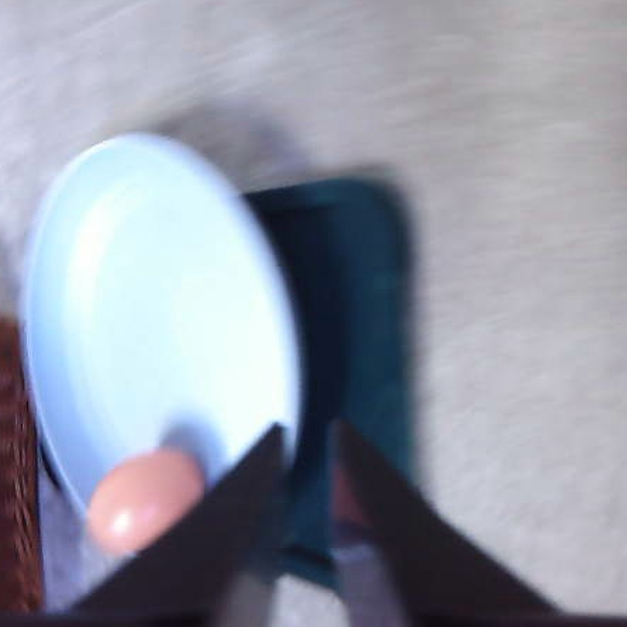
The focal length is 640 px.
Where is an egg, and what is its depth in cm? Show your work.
Location: (151, 489)
Endpoints: (93, 537), (190, 458)
Apparent size = √((190 - 93)² + (537 - 458)²) = 125 px
Real size ≈ 5.4 cm
Distance = focal length × real size / apparent size = 640 × 5.4 / 125 = 27.6 cm
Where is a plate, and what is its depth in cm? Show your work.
Location: (161, 337)
Endpoints: (110, 140), (184, 448)
Apparent size = √((184 - 110)² + (448 - 140)²) = 317 px
Real size ≈ 14.8 cm
Distance = focal length × real size / apparent size = 640 × 14.8 / 317 = 29.9 cm
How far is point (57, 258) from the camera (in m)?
0.34
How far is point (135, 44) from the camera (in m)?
0.32
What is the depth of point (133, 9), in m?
0.32
